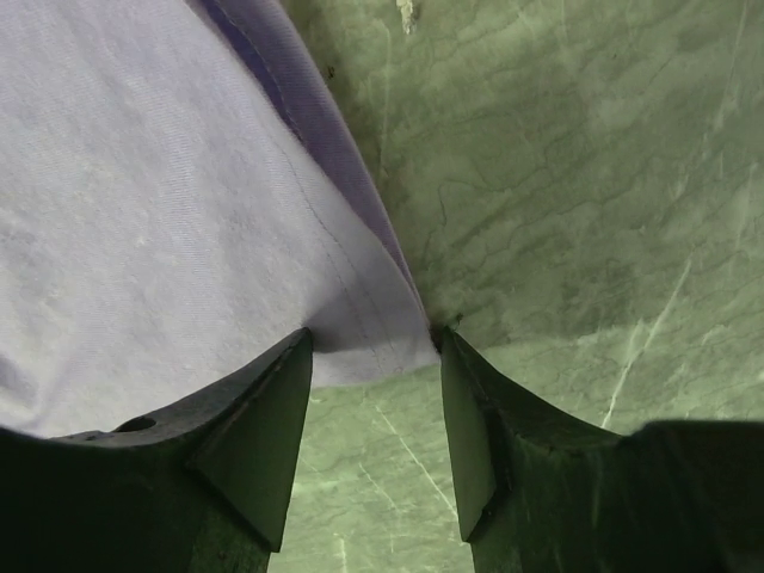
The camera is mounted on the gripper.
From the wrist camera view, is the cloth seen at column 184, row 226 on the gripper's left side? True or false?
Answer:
True
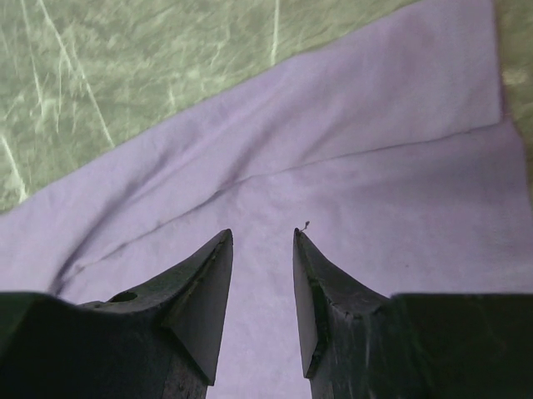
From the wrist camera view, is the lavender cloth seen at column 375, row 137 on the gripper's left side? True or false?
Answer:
False
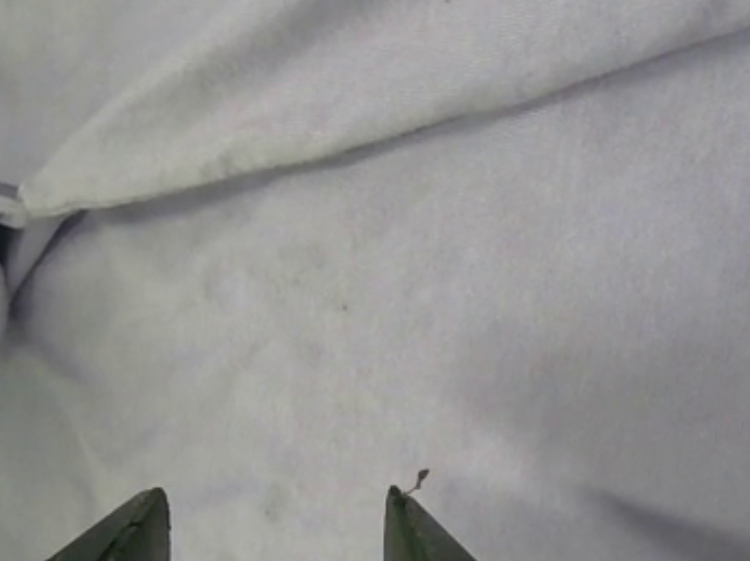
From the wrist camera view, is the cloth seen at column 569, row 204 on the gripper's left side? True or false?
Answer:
False
